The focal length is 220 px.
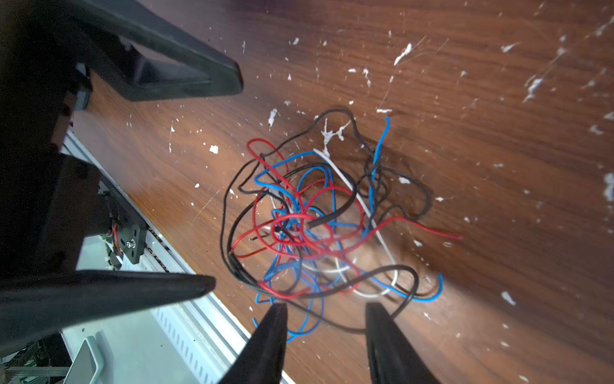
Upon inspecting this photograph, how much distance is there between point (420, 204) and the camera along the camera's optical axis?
13.3 centimetres

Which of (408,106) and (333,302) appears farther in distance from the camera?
(333,302)

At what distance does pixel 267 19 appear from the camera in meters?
0.182

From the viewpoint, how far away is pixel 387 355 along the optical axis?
0.064 m

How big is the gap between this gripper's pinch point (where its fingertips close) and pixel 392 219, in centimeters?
7.6

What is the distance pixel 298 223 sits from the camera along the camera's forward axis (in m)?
0.154

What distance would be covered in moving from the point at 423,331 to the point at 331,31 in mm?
200

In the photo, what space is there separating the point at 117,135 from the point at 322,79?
1.167 feet

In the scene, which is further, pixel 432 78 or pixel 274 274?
pixel 274 274

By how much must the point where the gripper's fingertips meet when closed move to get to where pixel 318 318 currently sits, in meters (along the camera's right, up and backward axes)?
(0.001, -0.042, -0.076)

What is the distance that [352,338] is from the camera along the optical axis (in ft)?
0.525

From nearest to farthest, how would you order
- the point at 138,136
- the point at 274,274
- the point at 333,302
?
the point at 333,302 → the point at 274,274 → the point at 138,136

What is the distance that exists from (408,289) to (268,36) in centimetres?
21.2

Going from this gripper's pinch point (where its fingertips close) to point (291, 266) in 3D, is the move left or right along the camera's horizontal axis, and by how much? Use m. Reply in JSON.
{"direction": "left", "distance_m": 0.021}

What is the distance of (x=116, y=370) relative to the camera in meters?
0.396

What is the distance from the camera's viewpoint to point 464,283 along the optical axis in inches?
4.88

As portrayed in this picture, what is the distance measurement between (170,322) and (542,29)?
42.7cm

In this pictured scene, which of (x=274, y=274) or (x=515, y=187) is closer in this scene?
(x=515, y=187)

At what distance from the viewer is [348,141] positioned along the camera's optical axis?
0.501 ft

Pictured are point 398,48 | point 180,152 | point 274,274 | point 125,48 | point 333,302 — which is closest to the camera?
point 125,48

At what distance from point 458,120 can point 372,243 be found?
3.39 inches

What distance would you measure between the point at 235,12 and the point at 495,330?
29.7cm

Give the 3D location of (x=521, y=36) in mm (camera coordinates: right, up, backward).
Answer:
(102, 73, -107)

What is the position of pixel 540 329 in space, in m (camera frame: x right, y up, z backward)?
(0.114, -0.065, -0.109)

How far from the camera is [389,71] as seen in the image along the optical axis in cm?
13.8

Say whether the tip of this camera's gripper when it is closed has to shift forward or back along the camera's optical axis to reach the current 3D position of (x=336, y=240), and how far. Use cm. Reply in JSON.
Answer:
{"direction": "forward", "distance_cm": 6.3}

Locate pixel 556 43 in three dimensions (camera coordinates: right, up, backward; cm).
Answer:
(11.4, 6.6, -10.1)
